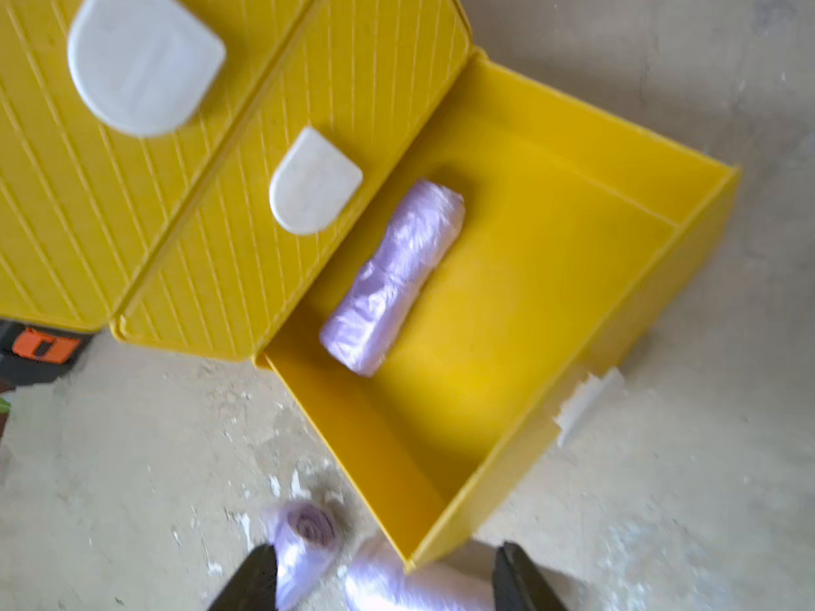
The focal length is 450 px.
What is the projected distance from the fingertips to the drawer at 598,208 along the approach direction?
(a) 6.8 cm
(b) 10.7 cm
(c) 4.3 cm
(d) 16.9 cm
d
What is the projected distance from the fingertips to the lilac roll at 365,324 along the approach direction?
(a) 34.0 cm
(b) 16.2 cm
b
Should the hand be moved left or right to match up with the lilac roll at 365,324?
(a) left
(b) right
a
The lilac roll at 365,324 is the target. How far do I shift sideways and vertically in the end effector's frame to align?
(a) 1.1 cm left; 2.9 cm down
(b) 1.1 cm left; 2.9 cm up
a
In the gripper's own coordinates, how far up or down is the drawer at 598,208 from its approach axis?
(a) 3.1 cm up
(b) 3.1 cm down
a
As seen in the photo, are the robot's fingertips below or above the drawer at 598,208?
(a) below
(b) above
a
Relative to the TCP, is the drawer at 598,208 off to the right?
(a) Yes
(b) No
a
